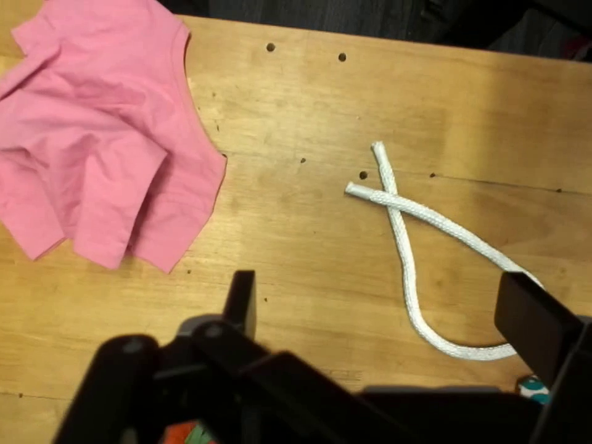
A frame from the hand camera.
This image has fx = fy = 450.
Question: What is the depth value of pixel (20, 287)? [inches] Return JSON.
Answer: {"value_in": 20.4}

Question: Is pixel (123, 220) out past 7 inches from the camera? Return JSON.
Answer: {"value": true}

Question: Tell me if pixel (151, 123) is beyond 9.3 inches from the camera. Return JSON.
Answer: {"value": true}

